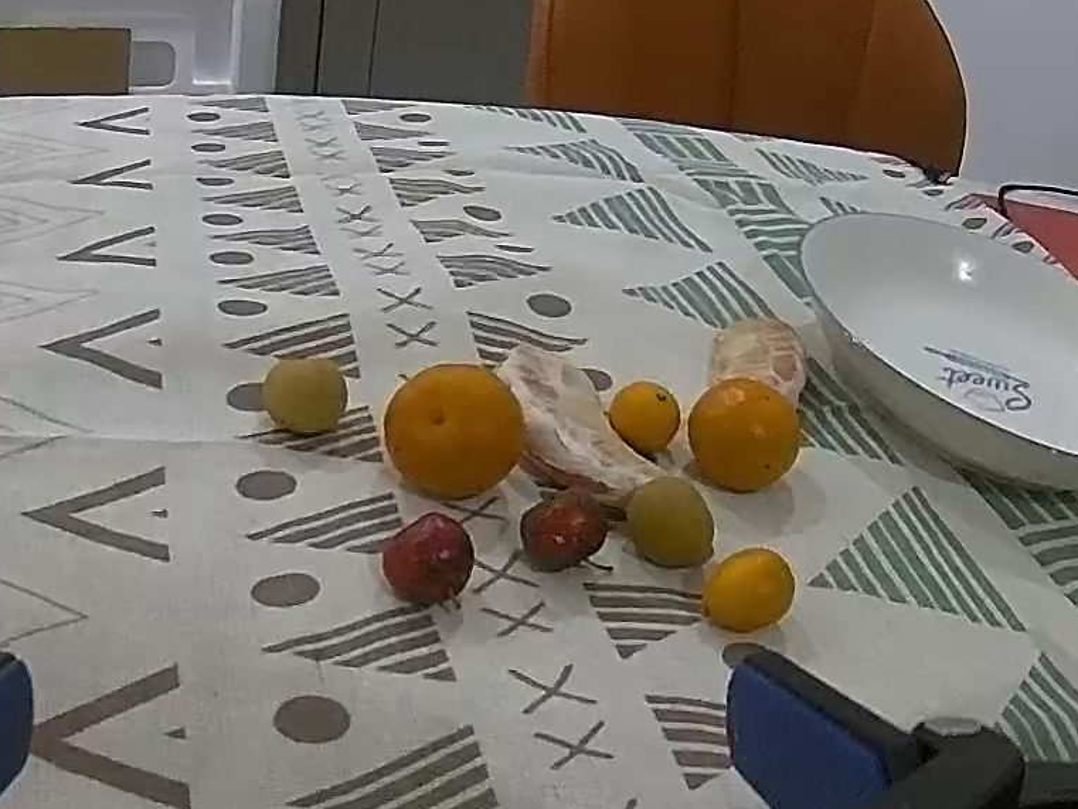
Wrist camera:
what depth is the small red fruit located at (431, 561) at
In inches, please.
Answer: 11.1 inches.
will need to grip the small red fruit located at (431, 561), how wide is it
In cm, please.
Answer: 2.5 centimetres.
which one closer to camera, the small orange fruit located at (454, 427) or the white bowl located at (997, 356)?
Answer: The small orange fruit.
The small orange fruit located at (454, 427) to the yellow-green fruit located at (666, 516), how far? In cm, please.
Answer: 6.9 centimetres.
